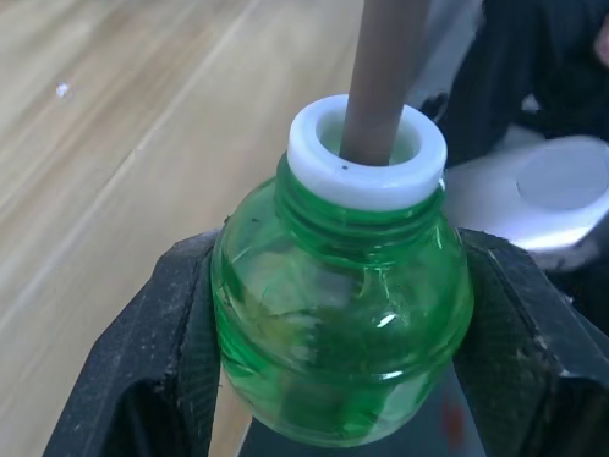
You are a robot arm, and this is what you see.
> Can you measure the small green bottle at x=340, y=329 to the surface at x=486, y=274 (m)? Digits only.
0.026
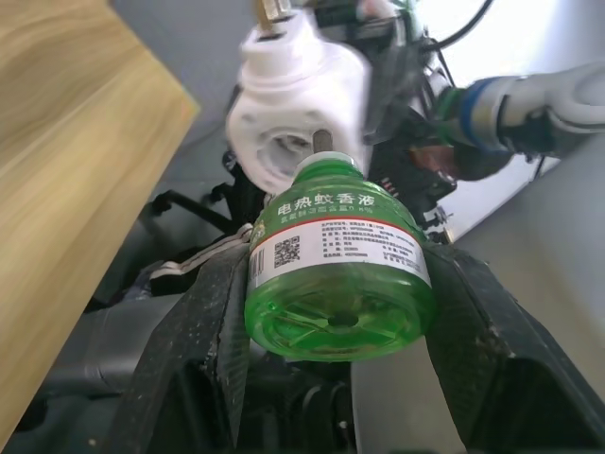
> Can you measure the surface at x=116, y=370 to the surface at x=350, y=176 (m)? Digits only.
0.400
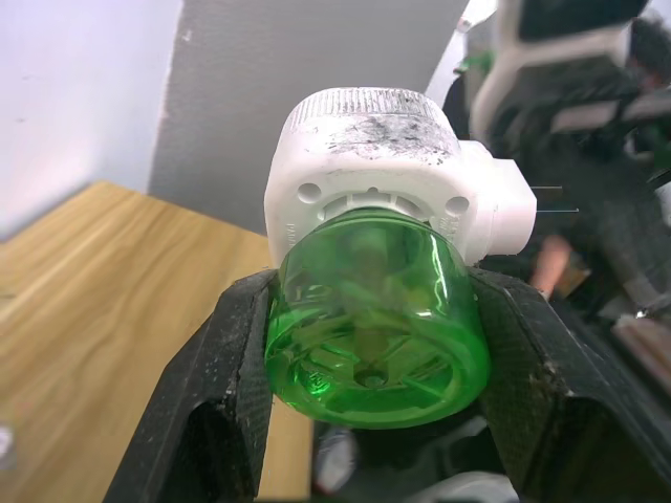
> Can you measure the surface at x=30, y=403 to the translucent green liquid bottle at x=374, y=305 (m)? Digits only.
0.284
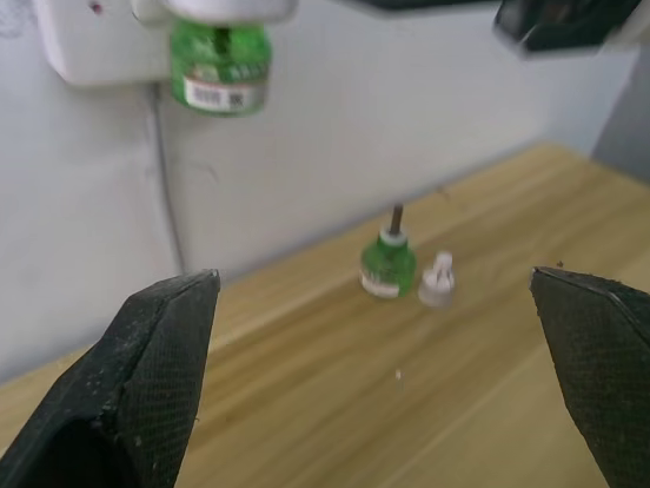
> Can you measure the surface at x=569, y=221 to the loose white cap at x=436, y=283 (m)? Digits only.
0.198
